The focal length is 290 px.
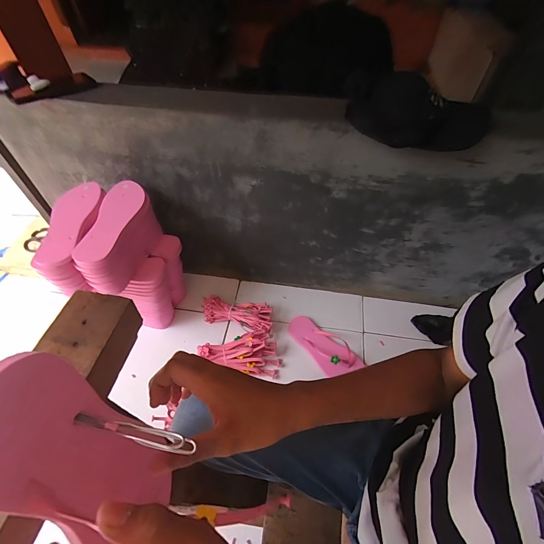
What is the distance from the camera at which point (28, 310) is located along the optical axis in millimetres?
1039

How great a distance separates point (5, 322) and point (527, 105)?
70.47 inches

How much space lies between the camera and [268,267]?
0.904 metres

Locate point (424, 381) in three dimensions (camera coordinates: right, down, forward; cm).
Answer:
(18.5, 13.3, 35.4)

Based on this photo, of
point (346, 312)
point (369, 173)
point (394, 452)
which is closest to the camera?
point (394, 452)

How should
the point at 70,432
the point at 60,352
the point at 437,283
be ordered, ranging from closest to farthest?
the point at 70,432 < the point at 60,352 < the point at 437,283

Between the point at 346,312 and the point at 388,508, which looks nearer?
the point at 388,508

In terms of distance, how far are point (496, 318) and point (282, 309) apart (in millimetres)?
635

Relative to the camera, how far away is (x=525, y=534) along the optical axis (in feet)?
0.614

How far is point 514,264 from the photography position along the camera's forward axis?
690 mm

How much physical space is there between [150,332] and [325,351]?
504mm

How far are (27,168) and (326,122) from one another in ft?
2.512

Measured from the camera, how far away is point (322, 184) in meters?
0.647

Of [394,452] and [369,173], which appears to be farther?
[369,173]

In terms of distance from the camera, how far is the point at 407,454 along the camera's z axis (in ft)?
1.299

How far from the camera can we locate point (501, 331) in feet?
0.938

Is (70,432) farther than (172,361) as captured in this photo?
No

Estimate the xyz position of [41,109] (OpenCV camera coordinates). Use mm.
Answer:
(-494, -347, 625)

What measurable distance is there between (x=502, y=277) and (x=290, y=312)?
1.833ft

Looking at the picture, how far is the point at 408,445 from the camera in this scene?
401mm

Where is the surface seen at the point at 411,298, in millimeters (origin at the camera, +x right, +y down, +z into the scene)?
(419, 79, 879)

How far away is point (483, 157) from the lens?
20.90 inches

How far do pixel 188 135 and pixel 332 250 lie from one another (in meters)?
0.450
